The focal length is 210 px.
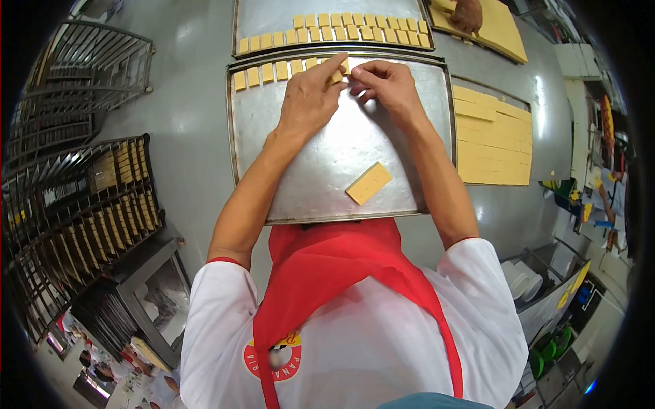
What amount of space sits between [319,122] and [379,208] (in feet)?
0.690

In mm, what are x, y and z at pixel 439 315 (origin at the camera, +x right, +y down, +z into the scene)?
(147, 129, 207)

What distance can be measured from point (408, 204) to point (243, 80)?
15.69 inches

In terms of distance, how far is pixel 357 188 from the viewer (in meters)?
0.367

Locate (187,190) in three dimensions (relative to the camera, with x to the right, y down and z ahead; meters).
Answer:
(-1.011, -0.159, 1.359)

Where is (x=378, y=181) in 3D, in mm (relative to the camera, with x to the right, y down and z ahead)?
(104, -53, 362)

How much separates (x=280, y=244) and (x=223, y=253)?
0.756ft

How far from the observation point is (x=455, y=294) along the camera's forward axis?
0.234 m

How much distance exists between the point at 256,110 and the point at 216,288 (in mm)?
305

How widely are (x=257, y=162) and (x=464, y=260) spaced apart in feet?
1.152

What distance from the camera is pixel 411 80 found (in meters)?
0.248

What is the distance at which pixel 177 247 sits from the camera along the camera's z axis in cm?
140.7

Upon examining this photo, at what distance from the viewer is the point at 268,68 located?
1.017 ft

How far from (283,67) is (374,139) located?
0.215m

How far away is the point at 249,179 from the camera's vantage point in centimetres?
30.2

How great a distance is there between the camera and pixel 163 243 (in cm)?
127.2

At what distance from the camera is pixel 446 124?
342 millimetres

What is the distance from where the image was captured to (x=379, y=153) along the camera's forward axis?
368 millimetres
